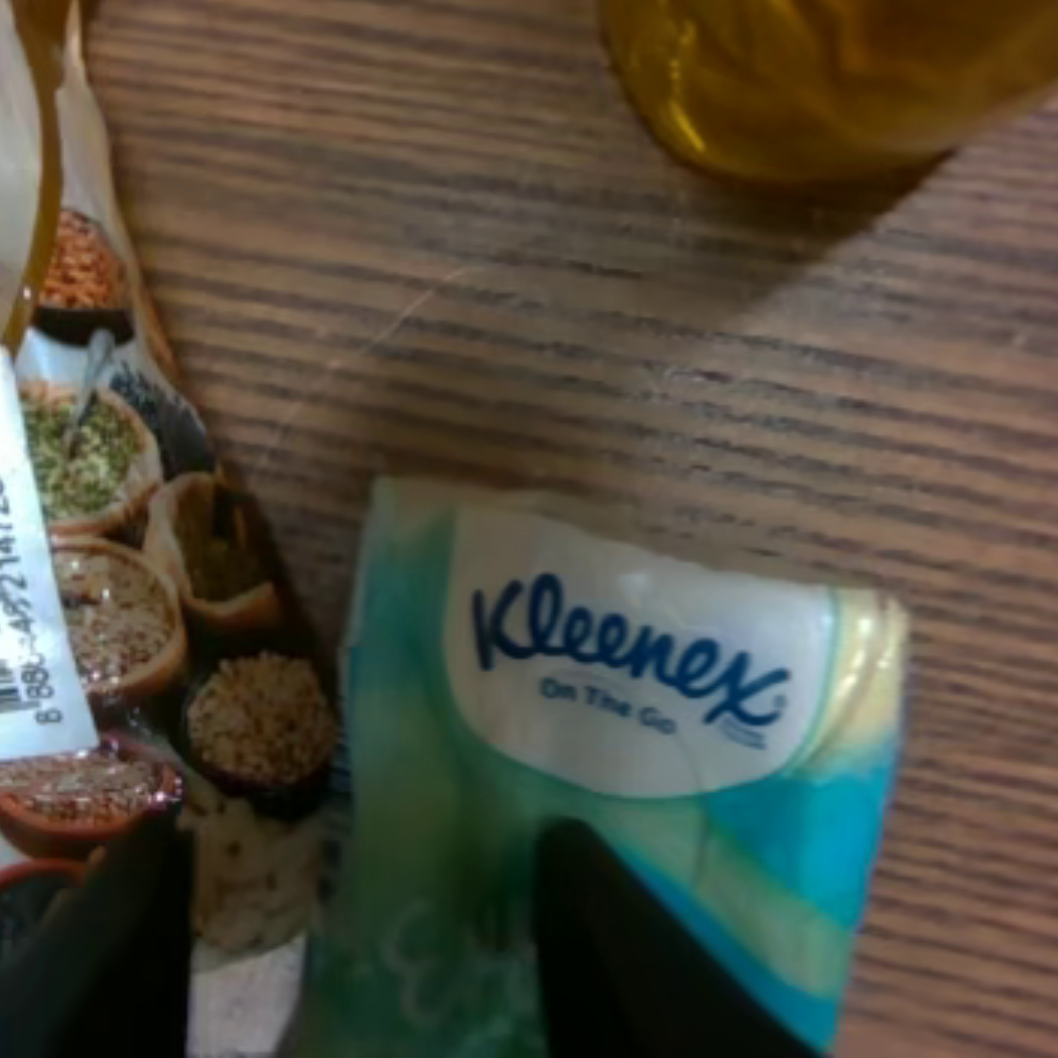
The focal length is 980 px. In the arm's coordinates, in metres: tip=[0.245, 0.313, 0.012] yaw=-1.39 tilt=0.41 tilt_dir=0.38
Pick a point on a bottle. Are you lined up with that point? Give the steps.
Bottle: pixel (805, 74)
Where the gripper would land: (391, 856)
Error right in the picture ≈ 0.036 m
Error up in the picture ≈ 0.073 m
Picture right, in the arm's axes = (cos(yaw), sin(yaw)) = (cos(-1.39), sin(-1.39)) = (0.180, -0.984)
Picture up, in the arm's axes = (-sin(yaw), cos(yaw)) = (0.984, 0.180)
Move = error right * picture right + error up * picture up = 0.036 * (0.180, -0.984) + 0.073 * (0.984, 0.180) = (0.078, -0.022) m
Target = tip + move = (0.245, 0.313) + (0.078, -0.022) = (0.323, 0.291) m
Distance to move = sqrt(0.078^2 + (-0.022)^2) = 0.081 m
Lined up (within 0.02 m)? 0.081 >= 0.02, so no
